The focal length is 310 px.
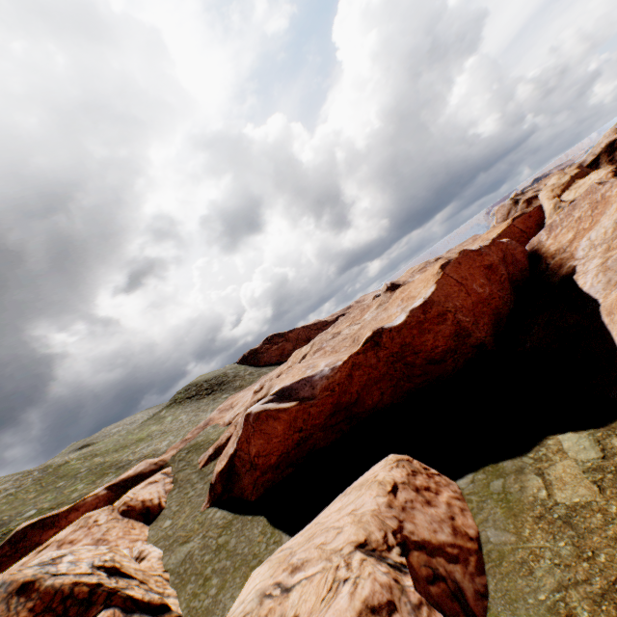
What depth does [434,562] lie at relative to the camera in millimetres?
10711

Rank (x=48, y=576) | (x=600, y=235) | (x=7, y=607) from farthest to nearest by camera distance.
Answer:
(x=600, y=235)
(x=48, y=576)
(x=7, y=607)

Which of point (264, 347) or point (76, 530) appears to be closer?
point (76, 530)

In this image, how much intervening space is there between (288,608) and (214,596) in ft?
26.9

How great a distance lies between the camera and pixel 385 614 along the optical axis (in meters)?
7.98

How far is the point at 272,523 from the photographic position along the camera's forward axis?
18.1 m

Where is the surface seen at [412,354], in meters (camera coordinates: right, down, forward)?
(8.12, 3.59, 24.17)

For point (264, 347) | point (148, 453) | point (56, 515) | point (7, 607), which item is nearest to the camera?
point (7, 607)

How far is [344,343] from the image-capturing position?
31.1 m

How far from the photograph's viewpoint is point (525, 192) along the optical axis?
2667 inches

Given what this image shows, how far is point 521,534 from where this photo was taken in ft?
38.2

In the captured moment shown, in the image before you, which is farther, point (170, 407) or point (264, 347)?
point (264, 347)

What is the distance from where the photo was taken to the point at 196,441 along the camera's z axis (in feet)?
115

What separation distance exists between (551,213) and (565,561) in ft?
156

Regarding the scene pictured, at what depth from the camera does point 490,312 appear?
27.6 metres

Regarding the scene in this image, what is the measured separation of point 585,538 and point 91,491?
1660 inches

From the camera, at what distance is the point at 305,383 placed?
22859mm

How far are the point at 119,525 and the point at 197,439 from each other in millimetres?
13520

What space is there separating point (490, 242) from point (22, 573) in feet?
138

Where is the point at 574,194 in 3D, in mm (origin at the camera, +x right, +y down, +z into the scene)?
(37612, -16178, 43688)

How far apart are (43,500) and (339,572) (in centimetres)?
4318

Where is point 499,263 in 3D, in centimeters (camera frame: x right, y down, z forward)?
(1975, -463, 3184)

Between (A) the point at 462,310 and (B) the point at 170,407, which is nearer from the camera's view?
(A) the point at 462,310
